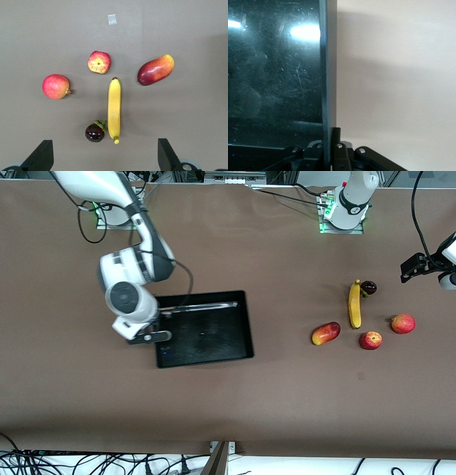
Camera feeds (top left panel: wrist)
Question: What's the mango near [155, 70]'s width? Give it in centimetres.
Answer: Probably around 6.1 cm.

Question: Camera-to-mango near [155, 70] range? Give it in centimetres.
Answer: I'd estimate 50.7 cm.

Question: From the image, estimate how long the mango near [155, 70] really is. Give it in centimetres.
Answer: close to 11.7 cm

Question: I'd like to know the distance between the mango near [155, 70] and the banana near [114, 108]. Give it in centimetres.
Answer: About 16.9 cm apart.

